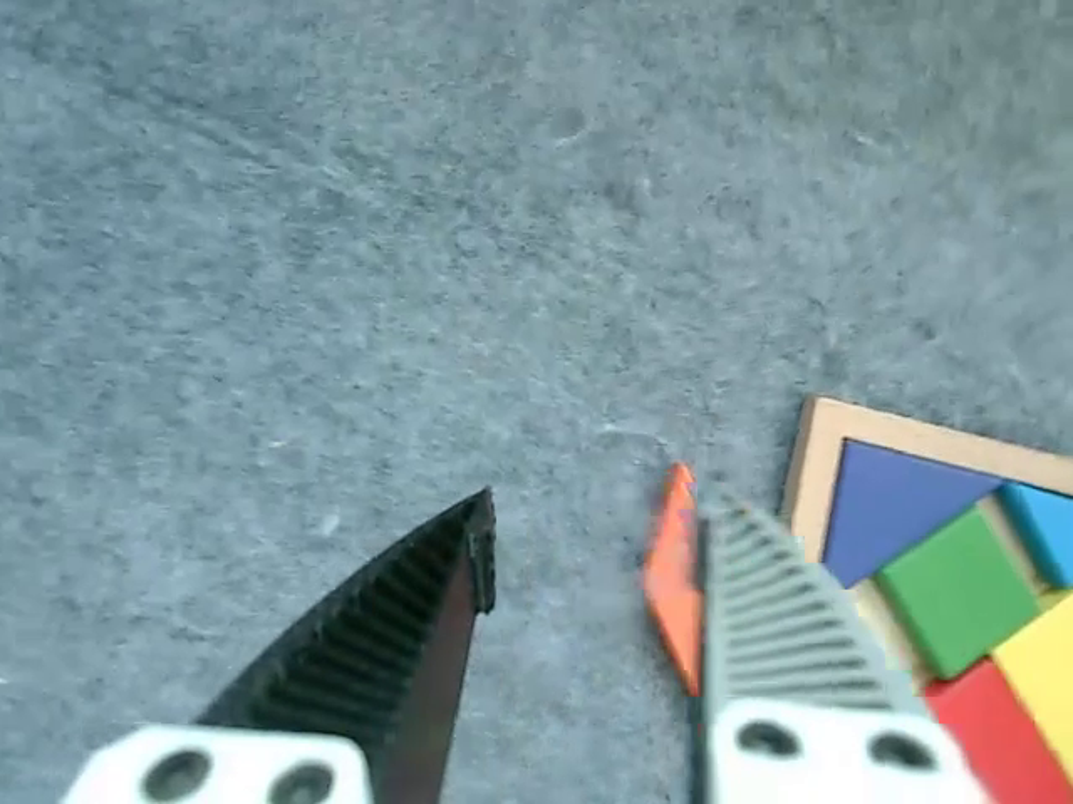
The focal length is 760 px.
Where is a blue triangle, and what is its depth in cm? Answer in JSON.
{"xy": [896, 498], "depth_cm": 20.9}
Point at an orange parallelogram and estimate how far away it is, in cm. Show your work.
Position in the image: (676, 602)
Edge pixels: (665, 485), (678, 669)
Size in pixels = √((678 − 665)² + (669 − 485)²) = 184 px
True size ≈ 4.9 cm
Depth = focal length × true size ÷ size in pixels = 760 × 4.9 ÷ 184 = 20.2 cm
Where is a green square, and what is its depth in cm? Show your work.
Position in the image: (956, 590)
Edge pixels: (923, 542), (993, 646)
Size in pixels = √((993 − 923)² + (646 − 542)²) = 125 px
True size ≈ 3.5 cm
Depth = focal length × true size ÷ size in pixels = 760 × 3.5 ÷ 125 = 21.3 cm
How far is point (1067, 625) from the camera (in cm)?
21.1
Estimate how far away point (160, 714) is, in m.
0.193
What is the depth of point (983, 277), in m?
0.224
